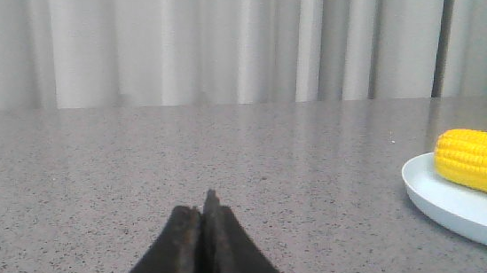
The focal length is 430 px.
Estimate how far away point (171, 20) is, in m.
0.70
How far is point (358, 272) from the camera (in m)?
0.28
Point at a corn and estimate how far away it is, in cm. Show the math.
Position in the image: (460, 153)
Endpoints: (460, 129), (460, 183)
Apparent size = 183 − 129 = 54 px
Actual size ≈ 5.0 cm
Distance = focal length × actual size / apparent size = 430 × 5.0 / 54 = 39.8 cm
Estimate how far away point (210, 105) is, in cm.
75.1
